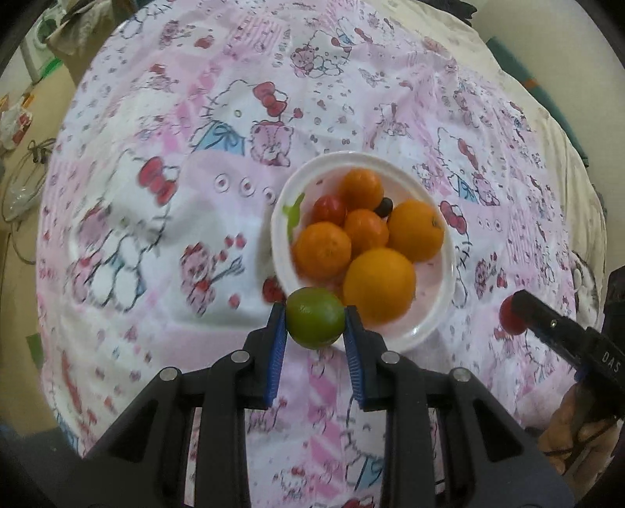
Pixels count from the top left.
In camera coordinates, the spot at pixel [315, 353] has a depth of 188 mm.
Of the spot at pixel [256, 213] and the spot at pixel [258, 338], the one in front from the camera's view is the spot at pixel [258, 338].
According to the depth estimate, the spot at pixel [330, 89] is 258 mm from the camera.
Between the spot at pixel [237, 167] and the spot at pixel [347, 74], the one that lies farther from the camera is the spot at pixel [347, 74].
